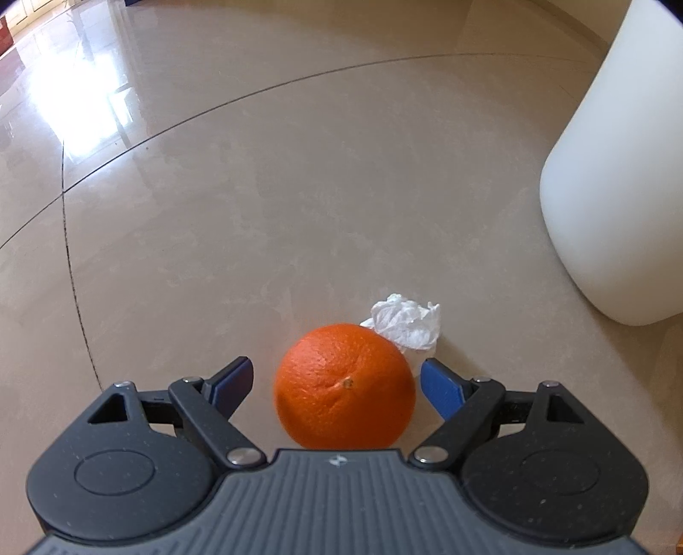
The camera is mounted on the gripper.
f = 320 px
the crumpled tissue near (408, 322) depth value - 17.1 centimeters.
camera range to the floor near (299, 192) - 23.8 centimeters.
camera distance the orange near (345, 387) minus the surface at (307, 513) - 8.8 centimeters.
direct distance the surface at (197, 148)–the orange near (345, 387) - 23.9 centimeters.
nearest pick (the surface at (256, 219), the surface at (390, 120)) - The surface at (256, 219).
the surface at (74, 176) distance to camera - 23.1 centimeters.
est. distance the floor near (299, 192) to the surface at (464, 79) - 30.5 centimeters.
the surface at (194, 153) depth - 24.7 centimeters.
